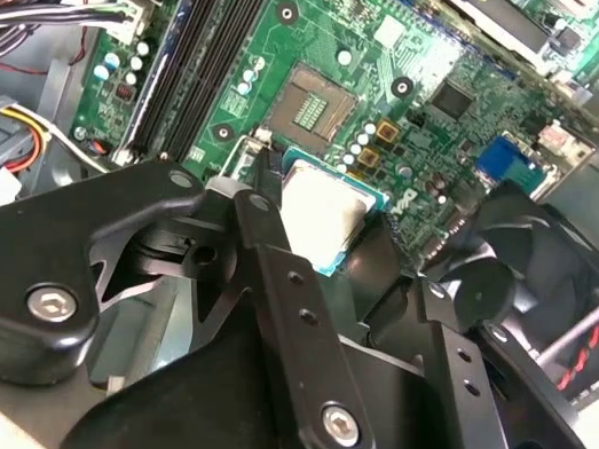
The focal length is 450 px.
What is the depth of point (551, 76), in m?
0.197
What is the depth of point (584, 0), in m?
0.222
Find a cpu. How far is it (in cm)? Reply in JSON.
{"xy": [324, 211], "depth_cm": 15.2}
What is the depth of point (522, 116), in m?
0.265
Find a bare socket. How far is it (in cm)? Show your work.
Location: (315, 105)
Edges: (281, 94), (339, 126)
Apparent size = √((339 − 281)² + (126 − 94)²) = 66 px
Actual size ≈ 3.9 cm
Depth = focal length × actual size / apparent size = 450 × 3.9 / 66 = 26.6 cm
